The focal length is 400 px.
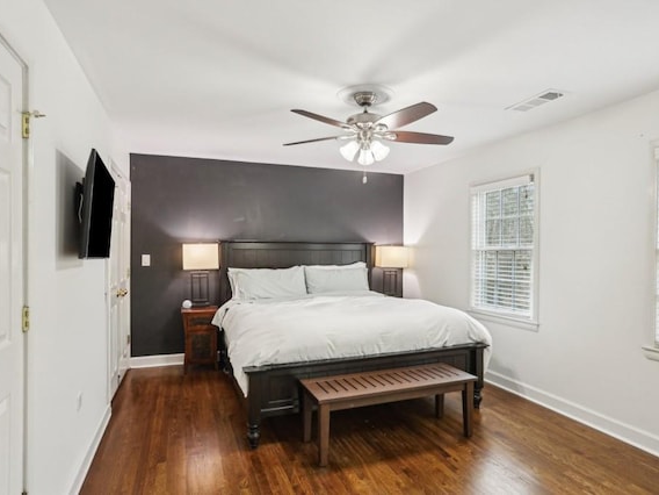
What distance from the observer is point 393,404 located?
3.64m

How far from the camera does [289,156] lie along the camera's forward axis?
490cm

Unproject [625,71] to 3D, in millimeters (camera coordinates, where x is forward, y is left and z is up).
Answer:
(2532, -1856, 1101)

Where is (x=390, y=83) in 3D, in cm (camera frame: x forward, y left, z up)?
(271, -41, 111)

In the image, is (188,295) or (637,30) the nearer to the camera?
(637,30)

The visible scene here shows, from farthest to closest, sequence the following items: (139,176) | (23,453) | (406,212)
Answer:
1. (406,212)
2. (139,176)
3. (23,453)

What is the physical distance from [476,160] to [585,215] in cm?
145

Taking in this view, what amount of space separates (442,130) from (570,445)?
9.06ft

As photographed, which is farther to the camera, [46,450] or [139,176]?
[139,176]

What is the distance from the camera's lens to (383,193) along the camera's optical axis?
5.87 meters

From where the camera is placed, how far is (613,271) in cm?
312

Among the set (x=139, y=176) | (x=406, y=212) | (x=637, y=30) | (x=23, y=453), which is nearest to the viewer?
(x=23, y=453)

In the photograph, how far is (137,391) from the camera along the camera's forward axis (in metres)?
3.89

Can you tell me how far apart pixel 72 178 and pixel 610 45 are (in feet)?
10.0

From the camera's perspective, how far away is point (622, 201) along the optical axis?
306 centimetres

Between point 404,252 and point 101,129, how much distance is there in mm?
3846

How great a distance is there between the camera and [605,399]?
314cm

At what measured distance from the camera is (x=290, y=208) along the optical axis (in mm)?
5343

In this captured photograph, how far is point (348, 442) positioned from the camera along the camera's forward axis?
2.93 metres

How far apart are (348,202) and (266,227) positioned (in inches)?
48.8

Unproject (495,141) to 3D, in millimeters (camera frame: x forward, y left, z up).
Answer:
(4180, -1725, 1101)

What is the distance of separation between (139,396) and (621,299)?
164 inches

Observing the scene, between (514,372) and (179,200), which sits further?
(179,200)
